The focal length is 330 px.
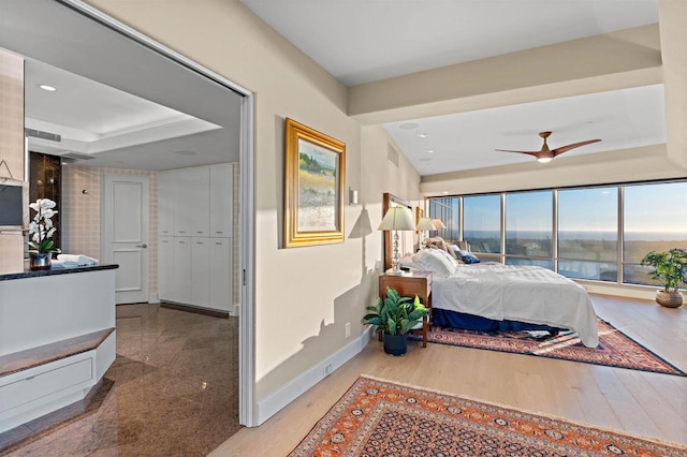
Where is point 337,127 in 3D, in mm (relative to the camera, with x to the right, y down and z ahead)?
(-55, -948, 3129)

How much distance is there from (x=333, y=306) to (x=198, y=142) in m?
2.65

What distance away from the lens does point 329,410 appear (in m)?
2.31

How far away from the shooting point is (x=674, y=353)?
3.45m

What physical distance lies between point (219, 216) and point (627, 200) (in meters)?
7.73

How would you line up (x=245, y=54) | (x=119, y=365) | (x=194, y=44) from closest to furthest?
(x=194, y=44), (x=245, y=54), (x=119, y=365)

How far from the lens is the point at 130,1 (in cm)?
142

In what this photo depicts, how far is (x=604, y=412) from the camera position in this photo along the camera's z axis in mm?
2314

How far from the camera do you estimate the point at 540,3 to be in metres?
2.04

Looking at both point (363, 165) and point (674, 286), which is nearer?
point (363, 165)

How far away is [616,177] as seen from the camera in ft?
20.3

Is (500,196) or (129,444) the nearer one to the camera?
(129,444)

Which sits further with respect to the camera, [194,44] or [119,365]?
[119,365]

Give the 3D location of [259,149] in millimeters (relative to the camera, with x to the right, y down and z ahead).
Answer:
(-544, -509, 2162)

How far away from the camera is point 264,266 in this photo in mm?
2211

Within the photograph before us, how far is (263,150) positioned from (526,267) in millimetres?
4858

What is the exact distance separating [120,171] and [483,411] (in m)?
6.19

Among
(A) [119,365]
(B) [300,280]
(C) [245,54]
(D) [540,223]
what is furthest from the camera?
(D) [540,223]

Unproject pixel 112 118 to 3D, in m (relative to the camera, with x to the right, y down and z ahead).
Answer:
(-2.74, -1.30, 3.96)

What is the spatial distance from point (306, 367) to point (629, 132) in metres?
5.45

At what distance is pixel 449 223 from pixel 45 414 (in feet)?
28.7

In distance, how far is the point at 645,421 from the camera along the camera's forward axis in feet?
7.27

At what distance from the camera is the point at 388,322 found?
334 cm
